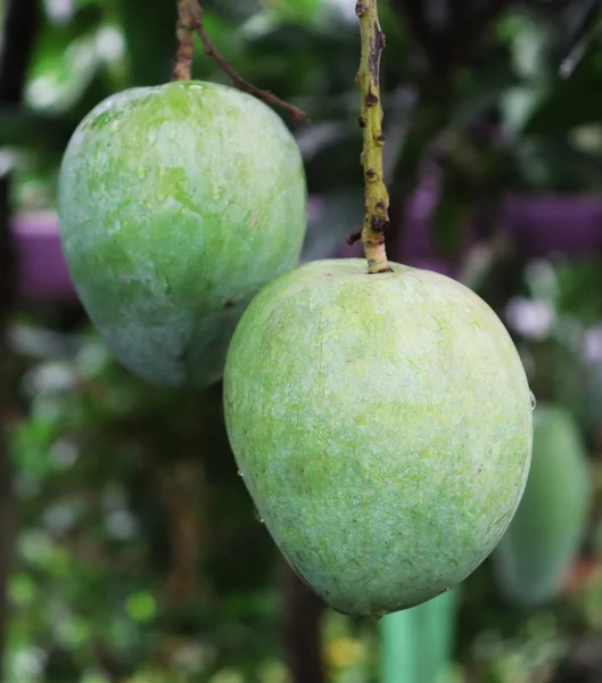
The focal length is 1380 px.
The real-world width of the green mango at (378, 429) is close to 4 inches.
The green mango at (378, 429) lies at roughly 17 inches from the camera.
